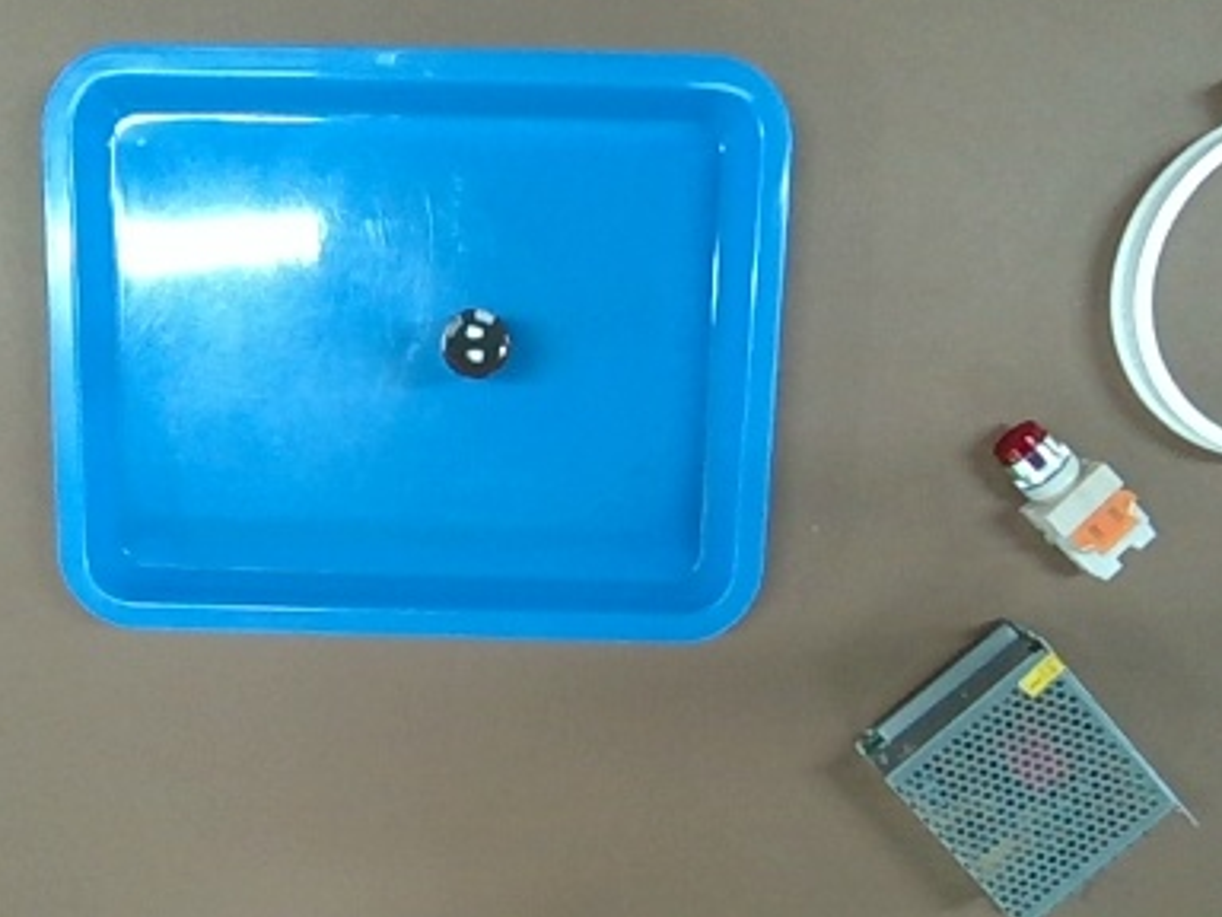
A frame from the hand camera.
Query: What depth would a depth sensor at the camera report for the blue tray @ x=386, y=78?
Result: about 54 centimetres
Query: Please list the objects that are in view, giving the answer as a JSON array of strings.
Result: ["blue tray", "small round black and white object", "red-capped push button switch", "perforated metal box with a yellow label", "white ring-shaped object"]
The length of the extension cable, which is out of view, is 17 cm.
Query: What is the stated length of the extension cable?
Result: 17 cm
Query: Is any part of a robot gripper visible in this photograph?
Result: No, none is clearly visible.
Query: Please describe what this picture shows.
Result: The picture shows a blue rectangular tray holding a small round dark object on a brown surface, with a red-capped switch, a perforated metal box and part of a white ring to its right.
